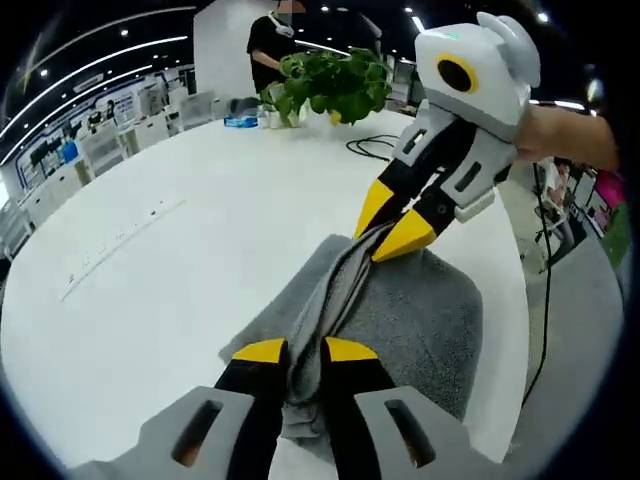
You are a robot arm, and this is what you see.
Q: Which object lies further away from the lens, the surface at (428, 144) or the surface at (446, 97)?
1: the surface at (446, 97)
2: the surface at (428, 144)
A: 2
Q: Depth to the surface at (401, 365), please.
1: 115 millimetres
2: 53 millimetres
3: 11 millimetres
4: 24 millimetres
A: 1
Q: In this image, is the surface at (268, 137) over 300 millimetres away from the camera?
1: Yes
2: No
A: 1
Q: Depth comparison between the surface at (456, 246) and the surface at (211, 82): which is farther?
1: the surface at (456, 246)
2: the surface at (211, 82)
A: 2
